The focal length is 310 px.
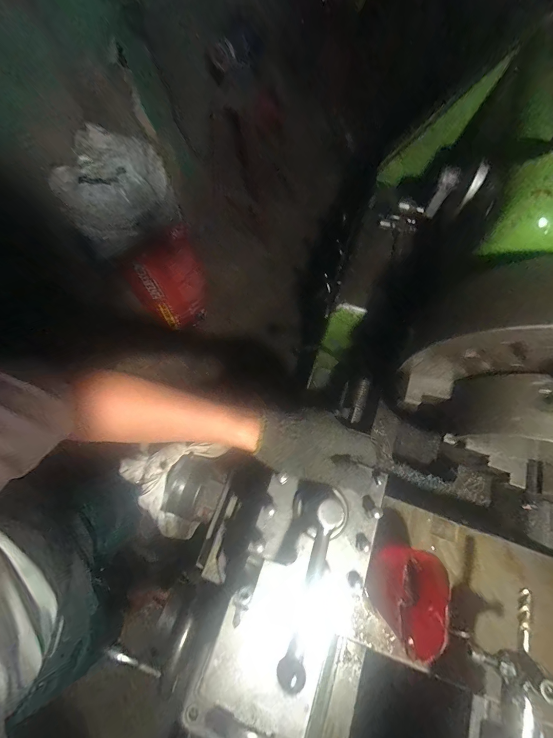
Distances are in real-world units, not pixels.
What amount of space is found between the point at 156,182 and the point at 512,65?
1.048 m

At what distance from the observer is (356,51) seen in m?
1.509

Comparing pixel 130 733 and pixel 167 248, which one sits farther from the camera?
pixel 167 248

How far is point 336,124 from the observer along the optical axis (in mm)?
1747

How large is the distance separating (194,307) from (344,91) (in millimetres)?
1348

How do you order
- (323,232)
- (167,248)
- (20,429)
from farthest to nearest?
1. (323,232)
2. (167,248)
3. (20,429)

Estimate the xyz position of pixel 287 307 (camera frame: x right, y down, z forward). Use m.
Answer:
(0.067, -0.394, 2.002)

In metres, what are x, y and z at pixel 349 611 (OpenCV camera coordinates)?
(0.126, 0.421, 0.545)

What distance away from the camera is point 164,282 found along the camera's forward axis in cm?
143.6

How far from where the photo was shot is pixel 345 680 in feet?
1.713

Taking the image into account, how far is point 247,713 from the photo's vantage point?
0.381 m

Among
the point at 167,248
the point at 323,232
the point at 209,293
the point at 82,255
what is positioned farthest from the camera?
the point at 323,232

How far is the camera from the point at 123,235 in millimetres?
1154

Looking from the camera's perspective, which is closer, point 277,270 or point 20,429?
point 20,429

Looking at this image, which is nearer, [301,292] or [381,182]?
[381,182]

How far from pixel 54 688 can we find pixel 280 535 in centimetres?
57.8

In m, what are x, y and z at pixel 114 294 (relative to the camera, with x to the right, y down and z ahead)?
(-0.719, -0.328, 1.389)

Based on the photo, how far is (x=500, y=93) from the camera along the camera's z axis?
0.701 metres

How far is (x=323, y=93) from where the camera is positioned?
61.30 inches

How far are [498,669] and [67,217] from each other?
4.498 feet

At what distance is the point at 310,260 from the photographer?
1.899 meters

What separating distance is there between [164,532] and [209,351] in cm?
138.1

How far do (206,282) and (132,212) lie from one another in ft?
1.672
